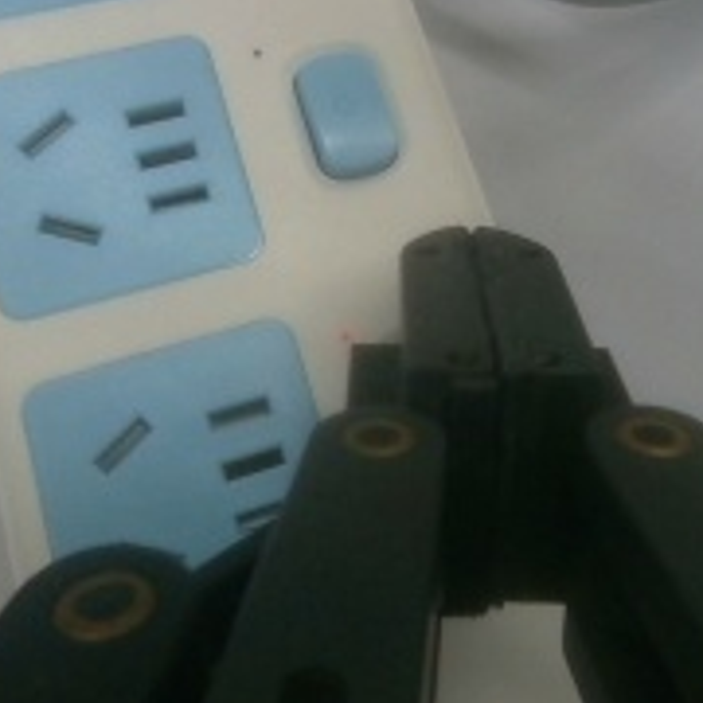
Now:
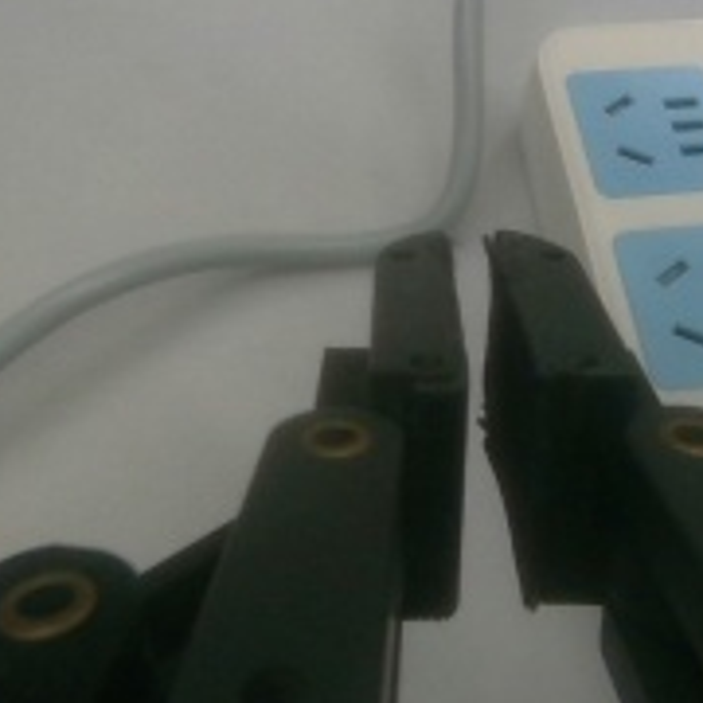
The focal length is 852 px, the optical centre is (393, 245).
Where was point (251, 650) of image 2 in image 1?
on the gripper
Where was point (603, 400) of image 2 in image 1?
on the gripper
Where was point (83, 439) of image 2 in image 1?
out of view
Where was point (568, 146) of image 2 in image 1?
out of view
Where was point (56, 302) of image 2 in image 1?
out of view
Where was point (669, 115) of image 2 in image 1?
out of view
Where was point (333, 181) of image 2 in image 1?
out of view
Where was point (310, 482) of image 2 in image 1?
on the gripper
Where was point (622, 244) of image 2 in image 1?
out of view
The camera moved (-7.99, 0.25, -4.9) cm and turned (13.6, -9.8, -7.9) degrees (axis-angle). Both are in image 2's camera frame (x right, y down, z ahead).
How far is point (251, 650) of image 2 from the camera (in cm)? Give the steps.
In image 1: it moves with the camera, so can't triangulate
Depth ≈ 5.0 cm
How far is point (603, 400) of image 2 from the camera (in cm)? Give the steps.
In image 1: it moves with the camera, so can't triangulate
Depth ≈ 7.5 cm
